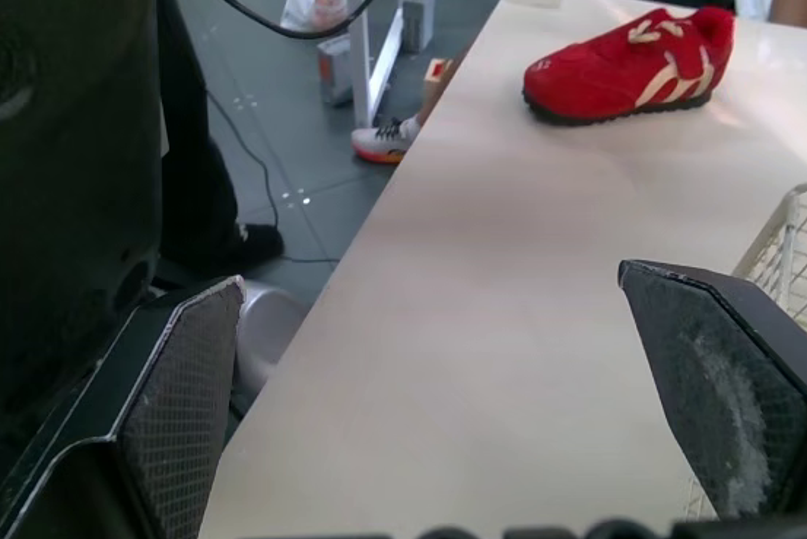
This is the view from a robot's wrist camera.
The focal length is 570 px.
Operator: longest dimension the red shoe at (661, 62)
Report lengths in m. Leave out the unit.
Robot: 0.155
